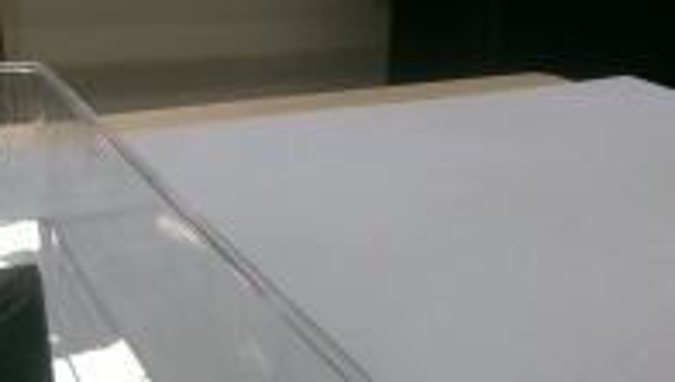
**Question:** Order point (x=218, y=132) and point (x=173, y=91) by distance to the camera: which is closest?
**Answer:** point (x=218, y=132)

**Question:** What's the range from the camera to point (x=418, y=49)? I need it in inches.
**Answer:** 61.8 inches

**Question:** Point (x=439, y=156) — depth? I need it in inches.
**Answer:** 18.8 inches

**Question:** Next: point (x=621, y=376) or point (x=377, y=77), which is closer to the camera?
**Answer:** point (x=621, y=376)

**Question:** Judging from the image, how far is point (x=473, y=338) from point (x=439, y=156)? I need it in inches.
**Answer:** 8.1 inches

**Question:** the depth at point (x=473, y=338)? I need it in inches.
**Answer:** 11.3 inches

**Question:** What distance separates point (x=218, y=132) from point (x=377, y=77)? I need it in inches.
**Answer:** 62.9 inches

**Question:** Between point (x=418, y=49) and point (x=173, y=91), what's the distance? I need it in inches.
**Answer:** 21.9 inches

